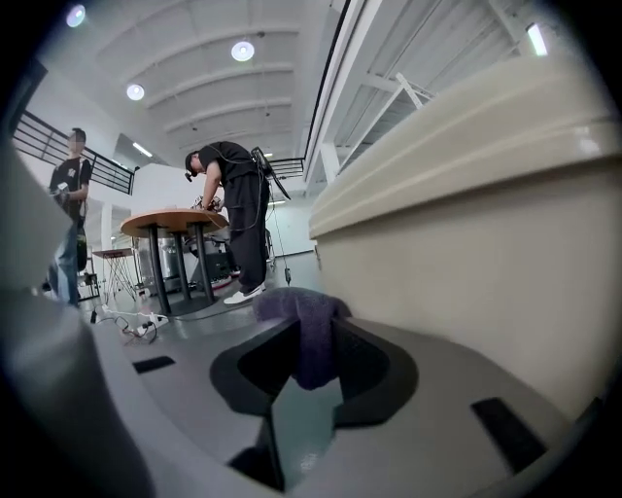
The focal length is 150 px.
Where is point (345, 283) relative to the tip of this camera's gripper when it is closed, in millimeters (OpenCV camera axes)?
(34, -21, 8)

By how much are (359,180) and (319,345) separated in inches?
4.54

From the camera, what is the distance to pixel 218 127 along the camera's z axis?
4.40 meters

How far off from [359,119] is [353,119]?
0.12 metres

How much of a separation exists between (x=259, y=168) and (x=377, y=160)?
1.22 metres

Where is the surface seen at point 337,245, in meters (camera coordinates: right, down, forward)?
(0.020, 0.001, 0.116)

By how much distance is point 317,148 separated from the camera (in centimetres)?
302.9

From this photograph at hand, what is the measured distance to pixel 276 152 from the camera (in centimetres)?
687.6

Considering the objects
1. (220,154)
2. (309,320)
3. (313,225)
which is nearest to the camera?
(309,320)

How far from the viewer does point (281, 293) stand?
0.375 feet

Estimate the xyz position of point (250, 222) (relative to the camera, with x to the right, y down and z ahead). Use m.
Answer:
(-0.457, -0.161, 1.020)

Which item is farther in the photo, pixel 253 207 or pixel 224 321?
pixel 253 207

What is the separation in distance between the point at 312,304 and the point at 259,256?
1.06 m

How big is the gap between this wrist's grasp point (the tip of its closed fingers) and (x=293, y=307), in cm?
0.9

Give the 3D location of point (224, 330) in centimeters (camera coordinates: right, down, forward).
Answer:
(-45.4, 44.6, 62.9)

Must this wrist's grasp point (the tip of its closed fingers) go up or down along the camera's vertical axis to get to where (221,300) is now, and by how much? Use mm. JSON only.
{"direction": "down", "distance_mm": 457}

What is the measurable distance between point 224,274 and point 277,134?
6.63m

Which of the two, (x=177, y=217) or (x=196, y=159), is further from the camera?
(x=196, y=159)

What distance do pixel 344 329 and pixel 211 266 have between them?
2.06 meters

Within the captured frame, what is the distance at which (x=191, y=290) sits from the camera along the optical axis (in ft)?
5.25

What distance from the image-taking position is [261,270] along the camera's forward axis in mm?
1094

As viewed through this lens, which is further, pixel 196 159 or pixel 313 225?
pixel 196 159

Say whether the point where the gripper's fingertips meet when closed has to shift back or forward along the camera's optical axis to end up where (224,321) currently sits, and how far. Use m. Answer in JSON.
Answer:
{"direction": "forward", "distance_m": 0.628}

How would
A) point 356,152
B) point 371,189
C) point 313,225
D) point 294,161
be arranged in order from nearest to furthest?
point 371,189 < point 313,225 < point 356,152 < point 294,161

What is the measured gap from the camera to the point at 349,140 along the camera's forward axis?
297.5 centimetres

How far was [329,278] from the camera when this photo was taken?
0.14 m

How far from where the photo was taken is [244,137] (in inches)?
211.77
